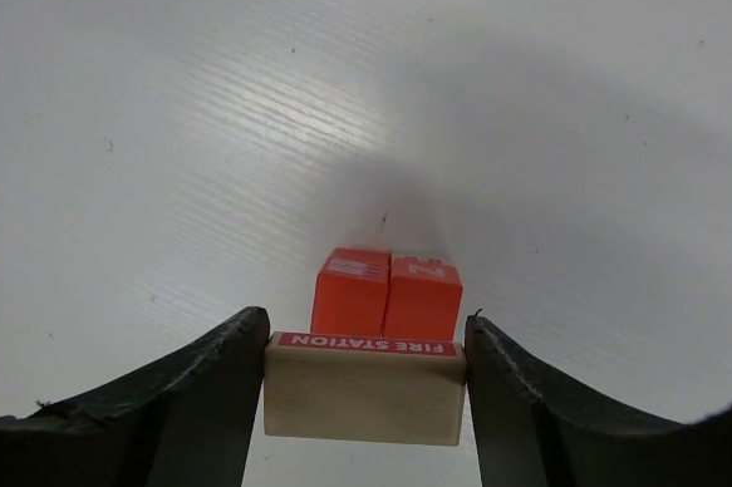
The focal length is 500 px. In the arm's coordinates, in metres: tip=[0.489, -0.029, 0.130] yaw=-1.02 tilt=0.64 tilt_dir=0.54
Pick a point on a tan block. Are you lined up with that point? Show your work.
Tan block: pixel (333, 388)
Where the gripper would land if lowered vertically: (370, 276)
Error right in the picture ≈ -0.010 m
Error up in the picture ≈ -0.016 m
Picture right, in the arm's axes = (cos(yaw), sin(yaw)) = (cos(-1.02), sin(-1.02)) = (0.523, -0.852)
Picture up, in the arm's axes = (-sin(yaw), cos(yaw)) = (0.852, 0.523)
Move = error right * picture right + error up * picture up = -0.010 * (0.523, -0.852) + (-0.016) * (0.852, 0.523) = (-0.019, 0.000) m
New position = tip + move = (0.489, -0.029) + (-0.019, 0.000) = (0.470, -0.029) m
Length of the move = sqrt((-0.019)^2 + 0.000^2) = 0.019 m
Lined up (within 0.02 m)? 0.019 < 0.02, so yes
